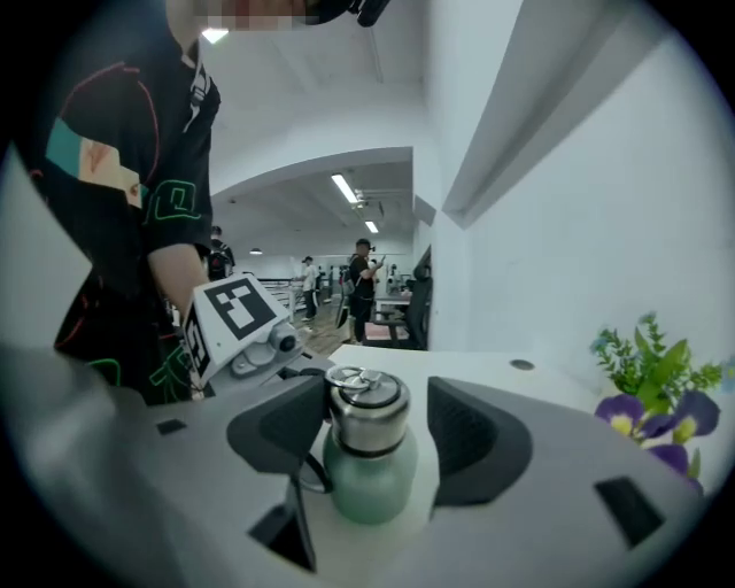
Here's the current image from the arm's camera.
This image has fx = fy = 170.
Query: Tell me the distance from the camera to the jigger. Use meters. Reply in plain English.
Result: I can't spot any jigger.
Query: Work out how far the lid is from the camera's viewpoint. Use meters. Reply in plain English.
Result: I'd say 0.09 m.
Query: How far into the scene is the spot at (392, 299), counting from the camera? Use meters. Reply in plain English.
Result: 2.22 m or so.
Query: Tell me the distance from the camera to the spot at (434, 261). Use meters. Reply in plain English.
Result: Roughly 1.26 m.
